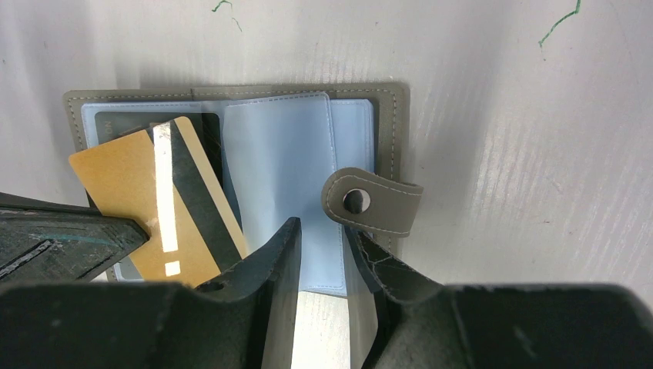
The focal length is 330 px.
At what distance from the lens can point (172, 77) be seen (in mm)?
170

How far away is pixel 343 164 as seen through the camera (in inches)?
5.52

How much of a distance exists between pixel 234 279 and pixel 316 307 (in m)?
0.111

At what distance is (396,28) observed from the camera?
0.422 feet

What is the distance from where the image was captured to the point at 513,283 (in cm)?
14.0

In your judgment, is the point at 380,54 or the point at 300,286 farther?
the point at 300,286

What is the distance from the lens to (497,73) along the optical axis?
121 millimetres

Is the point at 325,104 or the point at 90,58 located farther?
the point at 90,58

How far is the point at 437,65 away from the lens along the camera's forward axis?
0.127 meters

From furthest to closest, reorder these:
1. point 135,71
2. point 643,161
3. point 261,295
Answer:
1. point 135,71
2. point 643,161
3. point 261,295

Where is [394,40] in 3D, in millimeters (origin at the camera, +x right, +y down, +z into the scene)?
(27, -57, 130)

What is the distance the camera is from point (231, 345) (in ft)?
0.176

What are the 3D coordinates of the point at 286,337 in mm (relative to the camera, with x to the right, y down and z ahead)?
(-11, 45, 99)

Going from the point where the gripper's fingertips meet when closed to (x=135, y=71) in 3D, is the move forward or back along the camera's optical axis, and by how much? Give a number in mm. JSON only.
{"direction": "forward", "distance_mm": 28}

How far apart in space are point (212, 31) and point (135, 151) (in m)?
0.066

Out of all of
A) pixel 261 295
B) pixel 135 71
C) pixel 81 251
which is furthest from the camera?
pixel 135 71

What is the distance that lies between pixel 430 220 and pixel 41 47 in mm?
241

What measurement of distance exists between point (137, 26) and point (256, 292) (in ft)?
0.547

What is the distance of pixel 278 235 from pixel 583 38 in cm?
12.3

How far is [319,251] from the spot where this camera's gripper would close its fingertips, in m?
0.017

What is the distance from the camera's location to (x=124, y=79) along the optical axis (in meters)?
0.181

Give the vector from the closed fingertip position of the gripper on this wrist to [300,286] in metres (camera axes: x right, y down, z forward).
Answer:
(-0.011, 0.034, 0.019)

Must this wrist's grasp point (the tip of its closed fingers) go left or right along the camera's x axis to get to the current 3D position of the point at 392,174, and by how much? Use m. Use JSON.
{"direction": "right", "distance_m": 0.031}

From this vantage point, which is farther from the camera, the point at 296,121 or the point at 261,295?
the point at 296,121

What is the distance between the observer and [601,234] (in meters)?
0.124

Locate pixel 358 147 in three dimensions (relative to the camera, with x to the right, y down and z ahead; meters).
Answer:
(0.014, -0.016, 0.137)

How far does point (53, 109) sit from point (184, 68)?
0.356ft
